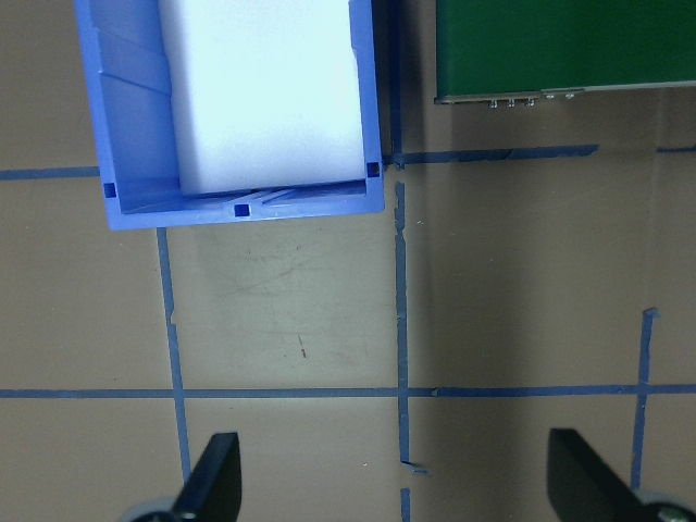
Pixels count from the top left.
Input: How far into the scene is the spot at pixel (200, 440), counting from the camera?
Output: Around 55.2 centimetres
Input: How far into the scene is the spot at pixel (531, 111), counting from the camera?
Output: Around 45.6 centimetres
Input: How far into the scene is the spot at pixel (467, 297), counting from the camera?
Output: Around 49.6 centimetres
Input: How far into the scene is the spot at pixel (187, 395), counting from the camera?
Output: Around 54.2 centimetres
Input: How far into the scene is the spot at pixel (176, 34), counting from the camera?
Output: Around 44.1 centimetres
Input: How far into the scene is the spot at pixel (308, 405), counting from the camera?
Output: Around 53.3 centimetres
